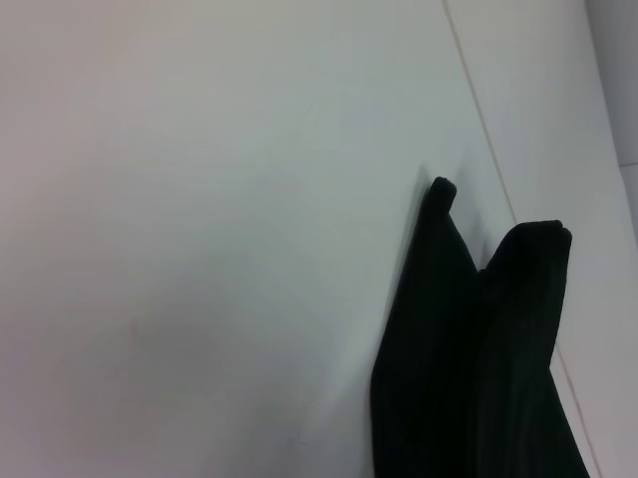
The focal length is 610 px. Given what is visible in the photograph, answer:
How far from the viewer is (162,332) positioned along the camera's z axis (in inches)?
4.98

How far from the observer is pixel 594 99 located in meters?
0.762

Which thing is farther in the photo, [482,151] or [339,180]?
[482,151]

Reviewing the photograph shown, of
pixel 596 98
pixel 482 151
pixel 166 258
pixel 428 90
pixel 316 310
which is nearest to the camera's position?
pixel 166 258

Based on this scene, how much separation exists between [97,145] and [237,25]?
0.063 m

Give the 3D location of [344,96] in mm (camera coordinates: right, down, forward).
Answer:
(11, -51, 210)

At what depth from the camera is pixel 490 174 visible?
1.159 ft

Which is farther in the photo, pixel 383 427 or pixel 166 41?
pixel 383 427

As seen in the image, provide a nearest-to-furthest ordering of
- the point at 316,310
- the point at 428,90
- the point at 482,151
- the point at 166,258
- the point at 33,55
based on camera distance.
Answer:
the point at 33,55 → the point at 166,258 → the point at 316,310 → the point at 428,90 → the point at 482,151

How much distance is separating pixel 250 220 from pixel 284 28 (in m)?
0.064

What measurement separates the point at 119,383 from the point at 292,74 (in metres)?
0.107

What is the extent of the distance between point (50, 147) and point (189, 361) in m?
0.053

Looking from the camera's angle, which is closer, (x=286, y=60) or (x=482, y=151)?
(x=286, y=60)

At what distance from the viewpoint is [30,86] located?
0.107 metres

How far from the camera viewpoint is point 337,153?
201mm

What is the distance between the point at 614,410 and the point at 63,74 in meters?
0.655

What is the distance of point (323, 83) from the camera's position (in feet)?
0.652

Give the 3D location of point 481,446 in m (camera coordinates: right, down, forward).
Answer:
(0.063, 0.076, 0.228)

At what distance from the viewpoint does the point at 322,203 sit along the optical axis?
0.620 ft

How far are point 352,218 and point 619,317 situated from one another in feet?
2.131

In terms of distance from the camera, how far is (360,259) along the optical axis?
0.206 meters

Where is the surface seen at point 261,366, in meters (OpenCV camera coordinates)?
(-0.013, 0.031, 0.153)

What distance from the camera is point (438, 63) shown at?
29.9 cm
